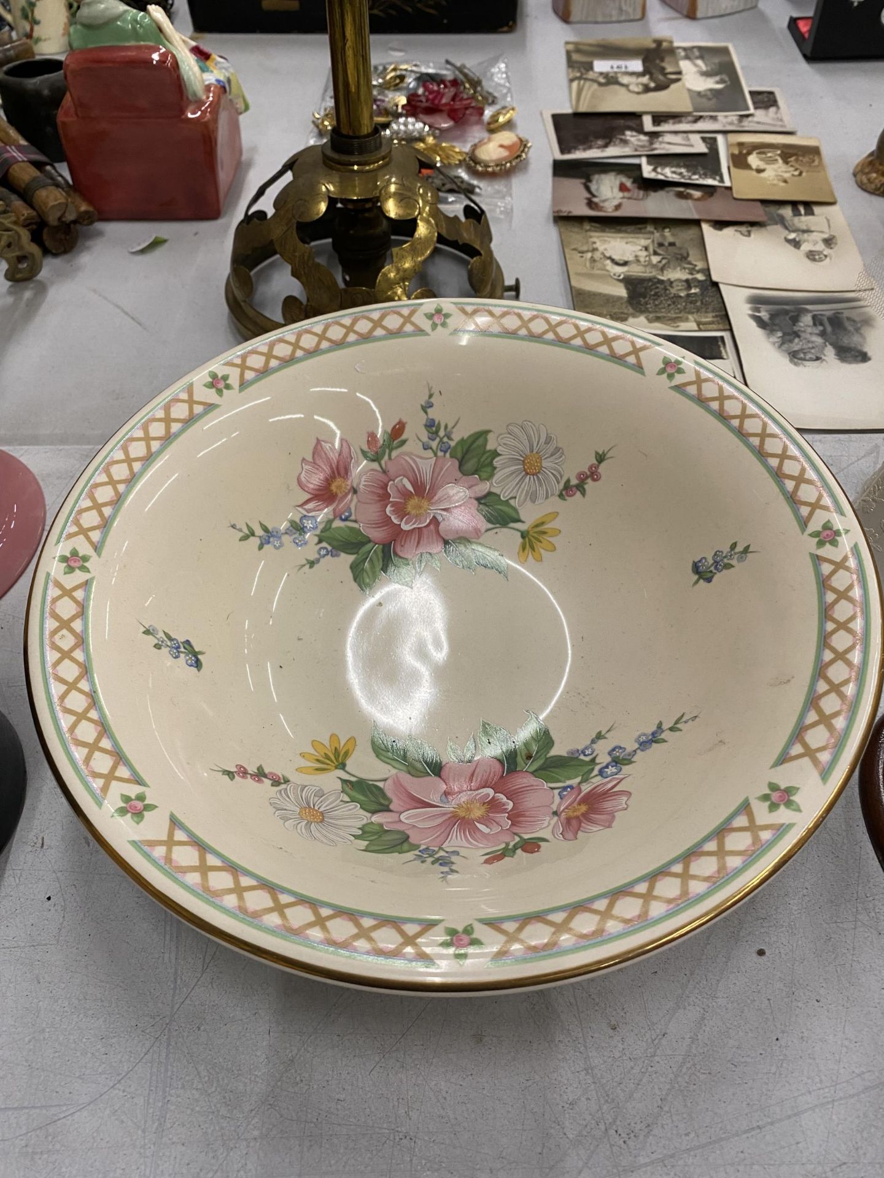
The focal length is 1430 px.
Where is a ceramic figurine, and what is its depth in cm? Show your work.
Location: (145, 135)
Endpoints: (65, 60), (221, 206)
Apparent size = √((221 - 65)² + (206 - 60)²) = 214 px
True size ≈ 12.8 cm
Distance = focal length · true size / apparent size = 1430 · 12.8 / 214 = 85.5 cm
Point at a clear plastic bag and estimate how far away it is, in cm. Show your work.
Location: (458, 132)
Endpoints: (398, 59), (511, 221)
Apparent size = √((511 - 398)² + (221 - 59)²) = 198 px
True size ≈ 13.4 cm
Distance = focal length · true size / apparent size = 1430 · 13.4 / 198 = 96.8 cm
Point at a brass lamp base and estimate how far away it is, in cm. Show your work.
Location: (353, 235)
Endpoints: (232, 251), (485, 216)
Apparent size = √((485 - 232)² + (251 - 216)²) = 255 px
True size ≈ 13.8 cm
Distance = focal length · true size / apparent size = 1430 · 13.8 / 255 = 77.4 cm
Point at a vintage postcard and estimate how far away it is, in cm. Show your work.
Location: (640, 196)
Endpoints: (553, 181), (765, 215)
Apparent size = √((765 - 553)² + (215 - 181)²) = 215 px
True size ≈ 13.6 cm
Distance = focal length · true size / apparent size = 1430 · 13.6 / 215 = 90.5 cm
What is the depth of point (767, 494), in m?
0.593
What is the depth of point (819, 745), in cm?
53.1
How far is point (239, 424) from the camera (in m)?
0.630
